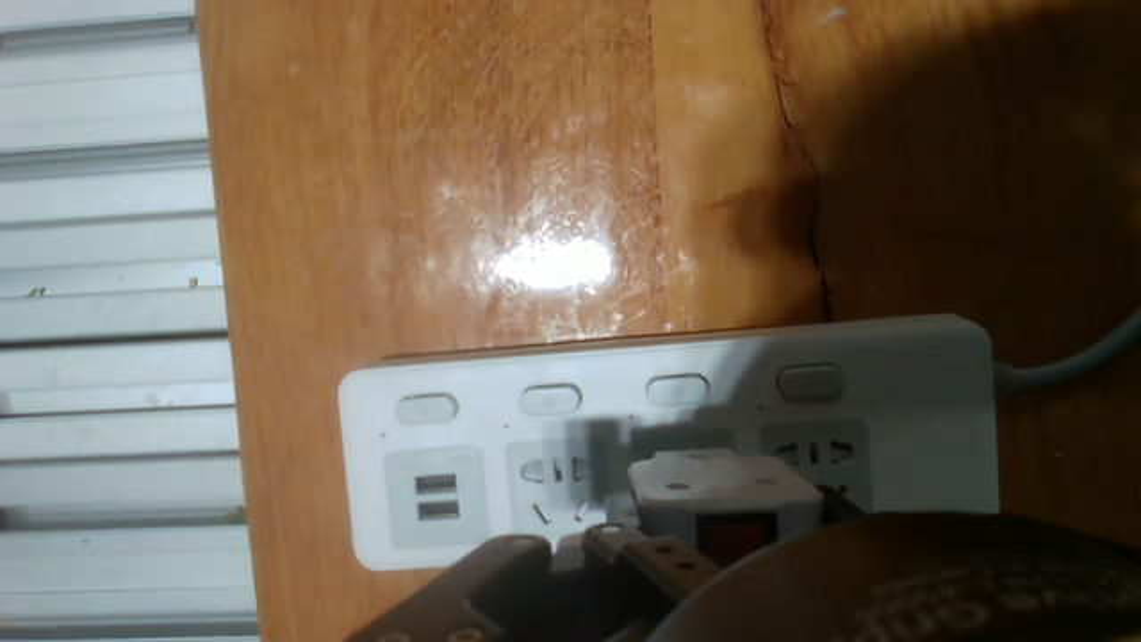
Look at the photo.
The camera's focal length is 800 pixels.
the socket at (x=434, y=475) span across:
33 mm
